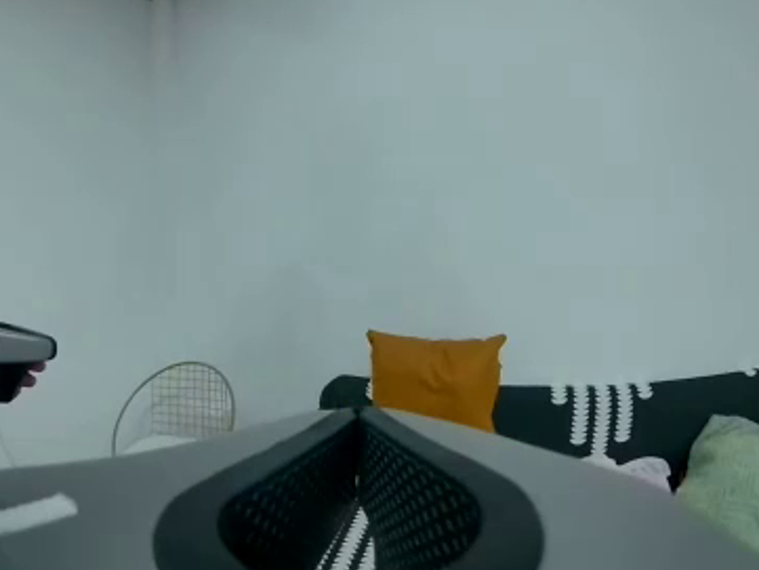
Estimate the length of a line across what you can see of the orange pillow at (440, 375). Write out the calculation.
True size ≈ 42.0 cm
Endpoints: (370, 366), (499, 384)
Apparent size = √((499 - 370)² + (384 - 366)²) = 130 px
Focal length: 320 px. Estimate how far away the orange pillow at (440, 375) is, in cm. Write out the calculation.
Depth = focal length × true size / apparent size = 320 × 42.0 / 130 = 103.4 cm
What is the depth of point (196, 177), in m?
1.45
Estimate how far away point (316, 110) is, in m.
1.23
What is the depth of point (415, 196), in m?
1.16
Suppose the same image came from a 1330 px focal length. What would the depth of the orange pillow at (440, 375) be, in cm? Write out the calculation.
Depth = focal length × true size / apparent size = 1330 × 42.0 / 130 = 429.7 cm
